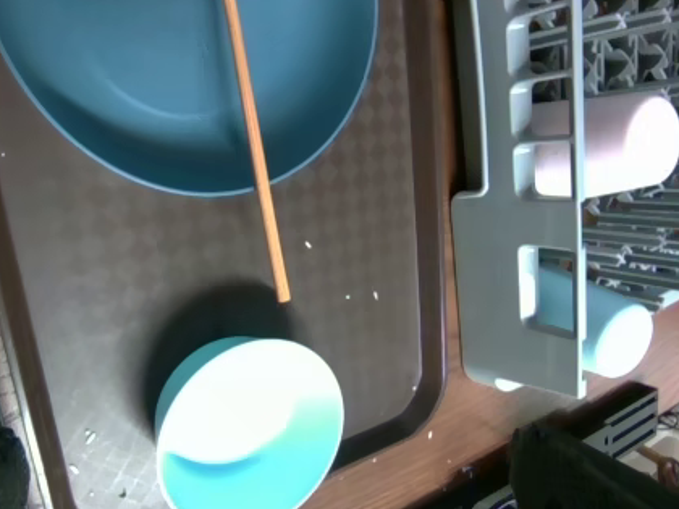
Q: Estimate the gripper-frame move that brings the fingertips to the dark blue plate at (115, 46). I need it in inches.
A: 3 inches left / 2 inches up / 9 inches forward.
Q: Estimate the gripper-frame move that brings the fingertips to the light blue cup at (233, 493). I need it in inches.
A: 1 inch left / 8 inches down / 6 inches forward.
